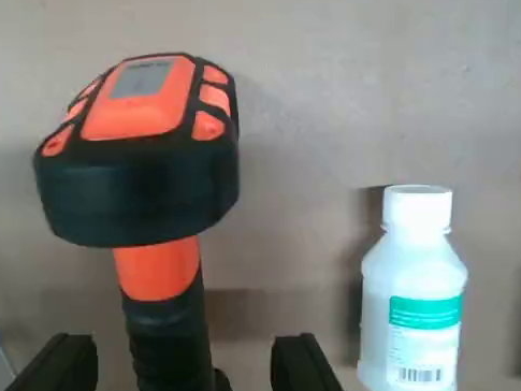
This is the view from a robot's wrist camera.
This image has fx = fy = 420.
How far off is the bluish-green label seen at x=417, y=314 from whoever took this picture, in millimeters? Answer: About 182mm
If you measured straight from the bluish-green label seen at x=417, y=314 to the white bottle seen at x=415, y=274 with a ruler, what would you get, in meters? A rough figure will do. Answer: About 0.02m
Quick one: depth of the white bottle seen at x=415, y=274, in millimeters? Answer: About 182mm
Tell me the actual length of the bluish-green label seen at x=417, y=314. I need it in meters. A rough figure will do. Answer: About 0.03m
